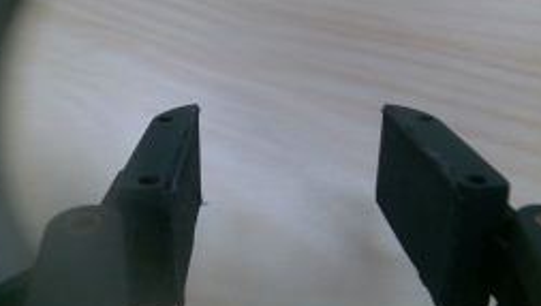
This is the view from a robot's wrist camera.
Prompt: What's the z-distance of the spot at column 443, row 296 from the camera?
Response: I'd say 7.8 centimetres.

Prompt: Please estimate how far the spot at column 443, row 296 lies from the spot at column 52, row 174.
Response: Close to 11.9 centimetres.

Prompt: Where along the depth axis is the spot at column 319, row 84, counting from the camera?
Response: Its depth is about 15.0 centimetres.

